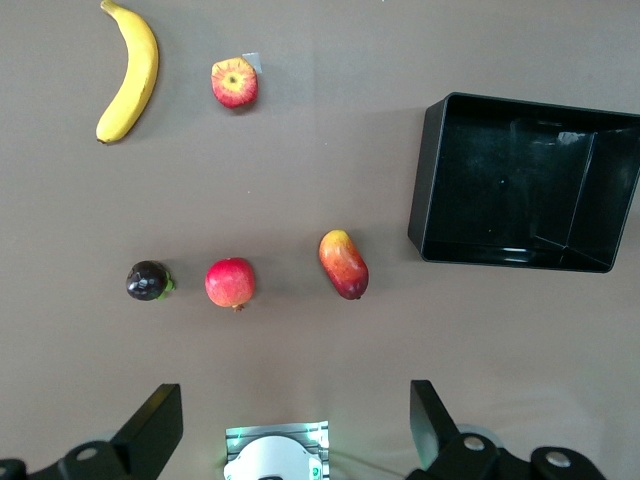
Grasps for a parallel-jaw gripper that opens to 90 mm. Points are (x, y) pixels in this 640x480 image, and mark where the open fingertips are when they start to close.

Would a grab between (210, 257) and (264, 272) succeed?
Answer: No

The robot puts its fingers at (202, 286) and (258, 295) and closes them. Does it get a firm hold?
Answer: Yes

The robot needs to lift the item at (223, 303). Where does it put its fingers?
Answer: [[203, 272], [257, 291]]

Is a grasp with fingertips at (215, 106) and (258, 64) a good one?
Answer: Yes

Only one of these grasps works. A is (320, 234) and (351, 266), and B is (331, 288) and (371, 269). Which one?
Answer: B

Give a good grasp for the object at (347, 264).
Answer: [[322, 275], [365, 253]]

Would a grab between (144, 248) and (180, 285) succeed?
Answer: No

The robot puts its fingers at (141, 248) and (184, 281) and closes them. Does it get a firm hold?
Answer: No

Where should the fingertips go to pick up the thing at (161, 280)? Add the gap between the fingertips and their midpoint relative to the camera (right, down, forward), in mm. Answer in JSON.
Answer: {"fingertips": [[128, 262], [170, 296]], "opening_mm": 83, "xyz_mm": [-275, 56, 614]}

